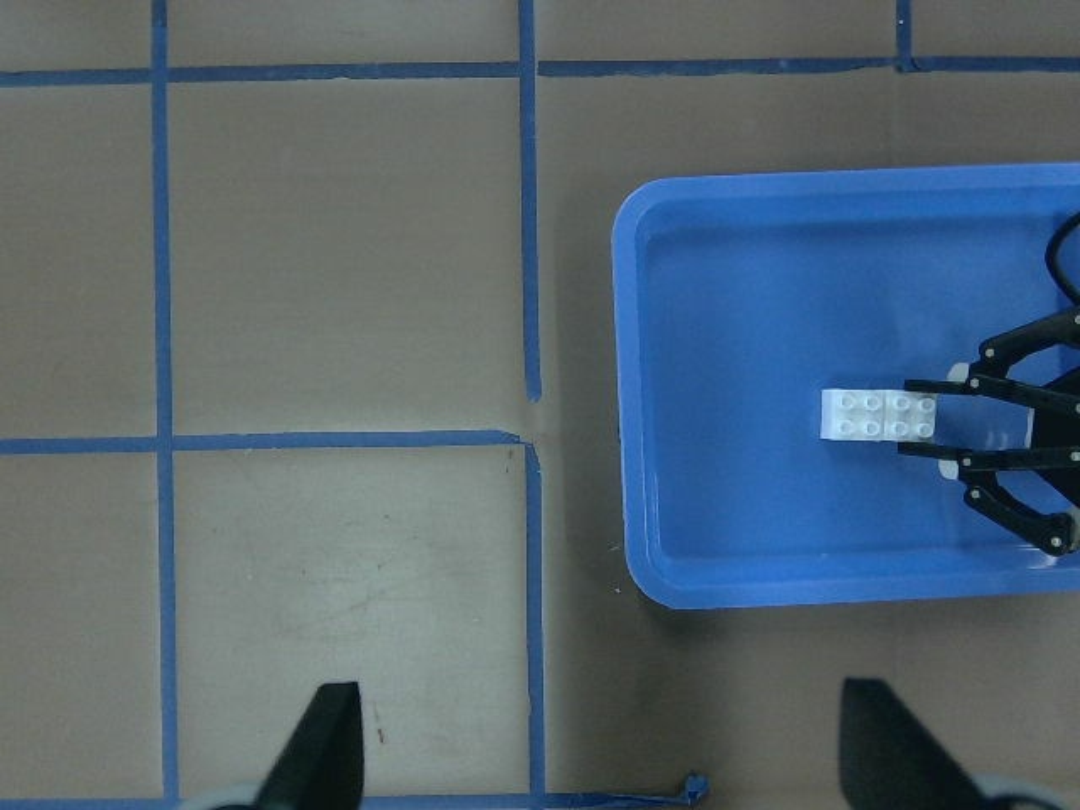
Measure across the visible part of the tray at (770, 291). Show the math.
Real size ≈ 26.2 cm
Edge pixels: (844, 173), (861, 599)
Size in the image = √((861 - 844)² + (599 - 173)²) = 426 px
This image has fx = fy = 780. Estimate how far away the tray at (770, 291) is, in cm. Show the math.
Depth = focal length × real size / size in the image = 780 × 26.2 / 426 = 48.0 cm
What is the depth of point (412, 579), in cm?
51.4
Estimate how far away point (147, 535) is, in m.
0.514
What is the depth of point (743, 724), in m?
0.513
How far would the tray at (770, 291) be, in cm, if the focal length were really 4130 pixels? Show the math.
Depth = focal length × real size / size in the image = 4130 × 26.2 / 426 = 254.0 cm
